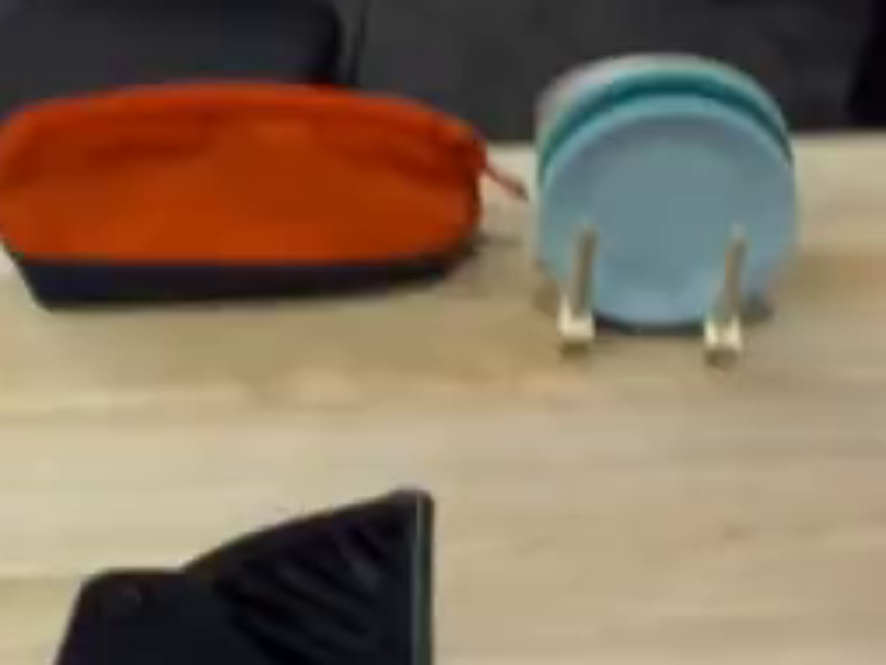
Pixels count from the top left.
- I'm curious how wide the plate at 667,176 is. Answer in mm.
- 112 millimetres.
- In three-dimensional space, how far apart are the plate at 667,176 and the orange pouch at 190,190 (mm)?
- 220 millimetres.
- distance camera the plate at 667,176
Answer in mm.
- 553 millimetres.
